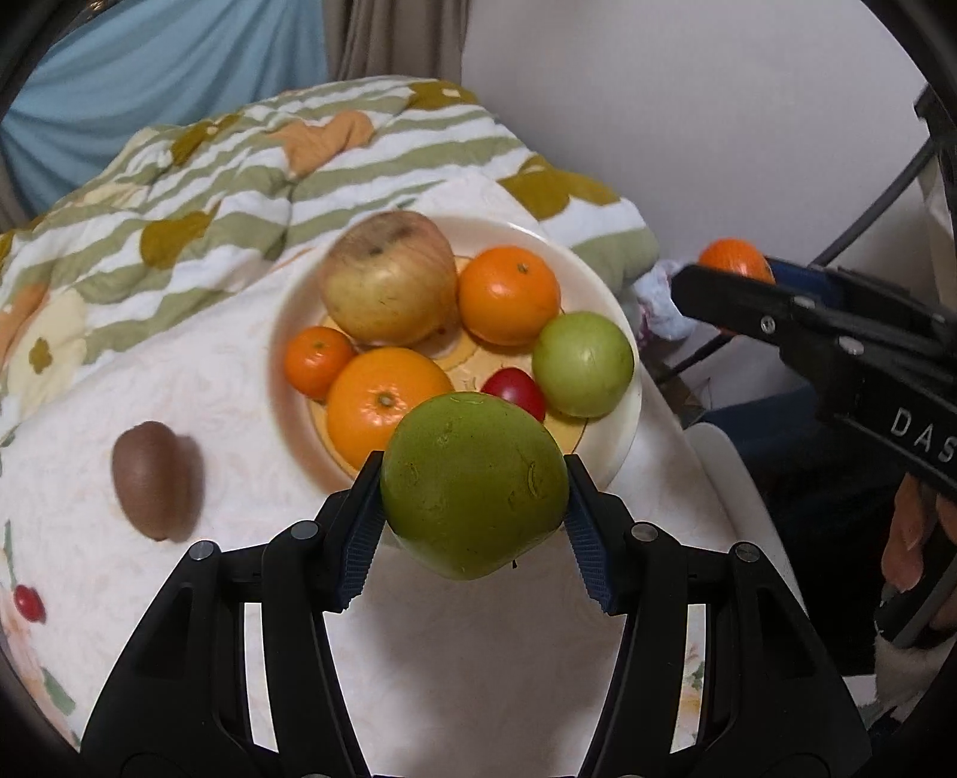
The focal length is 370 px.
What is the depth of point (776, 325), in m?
0.08
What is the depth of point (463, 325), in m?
0.21
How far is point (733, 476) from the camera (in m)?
0.16
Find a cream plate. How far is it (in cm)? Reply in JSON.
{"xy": [620, 431], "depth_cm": 16.7}
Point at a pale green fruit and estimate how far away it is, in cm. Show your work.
Position in the image: (583, 365)
Edge pixels: (570, 418), (594, 313)
Apparent size = √((594 - 570)² + (418 - 313)²) = 108 px
True size ≈ 5.1 cm
Distance = focal length · true size / apparent size = 370 · 5.1 / 108 = 17.5 cm
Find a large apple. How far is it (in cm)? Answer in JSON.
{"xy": [389, 276], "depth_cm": 15.3}
